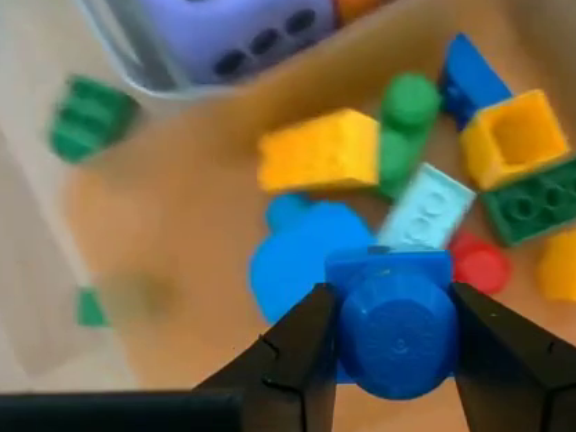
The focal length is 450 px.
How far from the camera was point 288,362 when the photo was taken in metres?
0.066

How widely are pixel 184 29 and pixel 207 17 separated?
12 millimetres

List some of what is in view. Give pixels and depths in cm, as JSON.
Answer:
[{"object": "blue block", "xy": [394, 336], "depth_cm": 8.9}]

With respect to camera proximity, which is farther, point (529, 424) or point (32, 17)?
point (32, 17)

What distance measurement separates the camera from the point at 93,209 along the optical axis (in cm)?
27.4

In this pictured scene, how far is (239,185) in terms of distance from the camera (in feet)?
0.862

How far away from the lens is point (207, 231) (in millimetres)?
262

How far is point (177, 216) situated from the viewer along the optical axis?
266 mm

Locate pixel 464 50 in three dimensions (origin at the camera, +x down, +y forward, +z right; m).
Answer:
(-0.084, 0.218, 0.090)

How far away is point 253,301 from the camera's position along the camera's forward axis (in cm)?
25.2

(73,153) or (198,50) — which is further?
(73,153)

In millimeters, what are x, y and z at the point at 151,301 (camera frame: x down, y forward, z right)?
(48, 260, -75)

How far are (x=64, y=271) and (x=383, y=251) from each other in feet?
0.724

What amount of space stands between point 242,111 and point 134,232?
0.104 meters

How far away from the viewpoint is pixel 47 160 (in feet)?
0.928

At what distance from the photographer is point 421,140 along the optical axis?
0.223 meters

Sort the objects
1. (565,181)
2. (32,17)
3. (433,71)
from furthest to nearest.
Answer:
1. (32,17)
2. (433,71)
3. (565,181)

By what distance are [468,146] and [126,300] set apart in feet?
0.667
